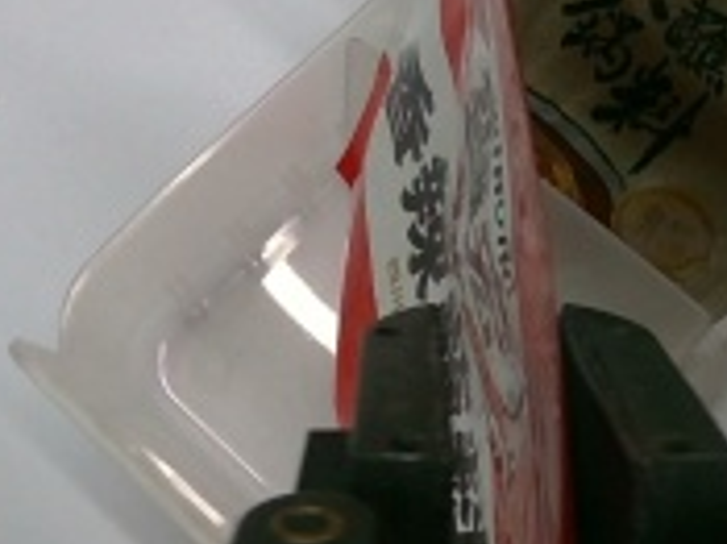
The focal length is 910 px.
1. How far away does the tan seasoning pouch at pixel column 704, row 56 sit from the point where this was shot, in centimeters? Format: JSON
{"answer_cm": 20.5}
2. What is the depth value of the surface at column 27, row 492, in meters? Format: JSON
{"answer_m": 0.274}
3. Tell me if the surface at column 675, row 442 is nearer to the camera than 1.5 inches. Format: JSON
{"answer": false}
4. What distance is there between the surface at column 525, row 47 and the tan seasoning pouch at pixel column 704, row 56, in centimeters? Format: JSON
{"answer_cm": 4.9}
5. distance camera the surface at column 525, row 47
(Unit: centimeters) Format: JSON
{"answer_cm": 23.7}
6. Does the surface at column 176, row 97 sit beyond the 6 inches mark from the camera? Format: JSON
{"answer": true}
